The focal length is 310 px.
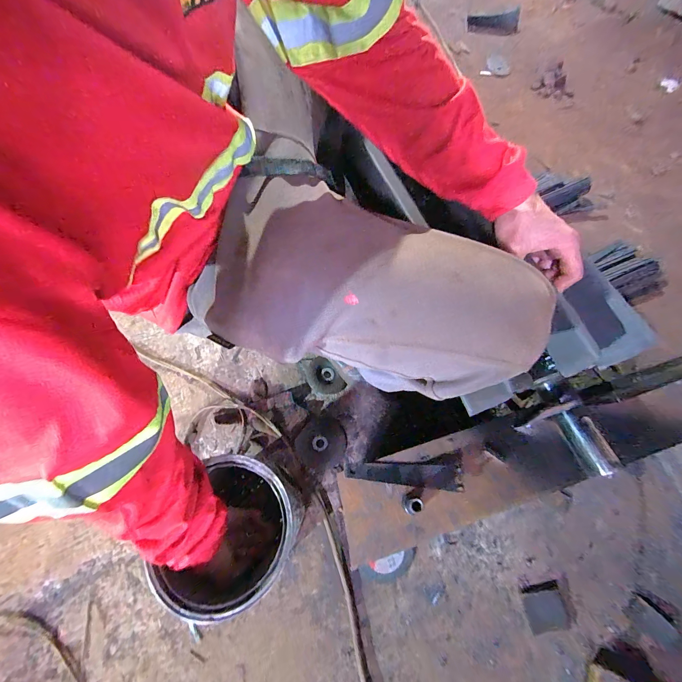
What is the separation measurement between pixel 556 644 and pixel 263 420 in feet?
1.896

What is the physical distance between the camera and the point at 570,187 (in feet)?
3.052

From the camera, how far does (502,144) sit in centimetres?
33.5

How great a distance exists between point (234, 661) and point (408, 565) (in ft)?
0.975

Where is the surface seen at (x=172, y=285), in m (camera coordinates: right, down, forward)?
(-0.183, -0.061, 0.332)

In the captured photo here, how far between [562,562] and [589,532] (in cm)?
7.1

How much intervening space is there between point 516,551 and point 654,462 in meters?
0.306

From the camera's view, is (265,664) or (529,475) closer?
(529,475)

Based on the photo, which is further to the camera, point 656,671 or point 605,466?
point 656,671

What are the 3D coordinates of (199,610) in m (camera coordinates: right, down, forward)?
(-0.153, 0.291, 0.331)

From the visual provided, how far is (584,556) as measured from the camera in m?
0.506

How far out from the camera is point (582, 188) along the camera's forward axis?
34.73 inches

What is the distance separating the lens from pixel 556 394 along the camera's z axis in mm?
400

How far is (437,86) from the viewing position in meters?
0.314

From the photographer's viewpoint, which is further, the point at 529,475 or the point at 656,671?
the point at 656,671

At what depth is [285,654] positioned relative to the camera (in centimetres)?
45.4

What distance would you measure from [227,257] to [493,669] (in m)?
0.676

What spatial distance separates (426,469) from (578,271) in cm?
29.0

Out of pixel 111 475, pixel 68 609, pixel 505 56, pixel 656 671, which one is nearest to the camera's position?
pixel 111 475

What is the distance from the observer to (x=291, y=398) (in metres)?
0.623

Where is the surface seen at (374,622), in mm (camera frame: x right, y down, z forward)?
(51, 438, 477)

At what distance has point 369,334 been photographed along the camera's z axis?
0.267 meters

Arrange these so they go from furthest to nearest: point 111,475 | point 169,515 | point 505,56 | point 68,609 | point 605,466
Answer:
1. point 505,56
2. point 68,609
3. point 605,466
4. point 169,515
5. point 111,475
